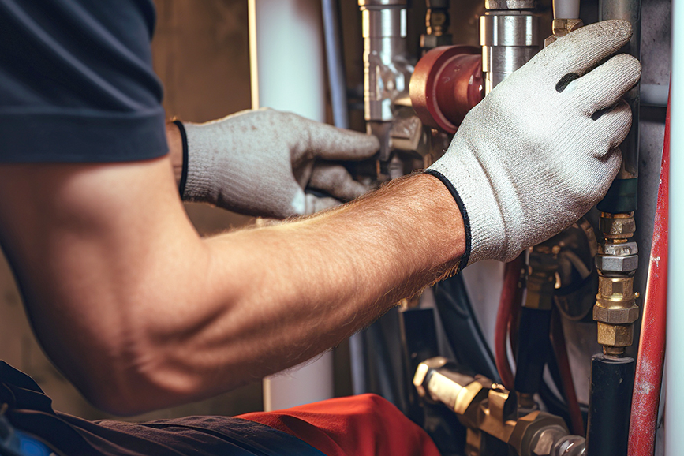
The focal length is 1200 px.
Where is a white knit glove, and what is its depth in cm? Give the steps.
Location: (541, 143)
Endpoints: (468, 262), (628, 24)
Apparent size = √((628 - 468)² + (262 - 24)²) = 287 px
Real size ≈ 18.7 cm
Depth = focal length × real size / apparent size = 1200 × 18.7 / 287 = 78.2 cm
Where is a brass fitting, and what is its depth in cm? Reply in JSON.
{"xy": [501, 421], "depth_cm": 96.7}
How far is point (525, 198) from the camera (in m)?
0.79
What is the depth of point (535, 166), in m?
0.78
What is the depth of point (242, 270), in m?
0.68
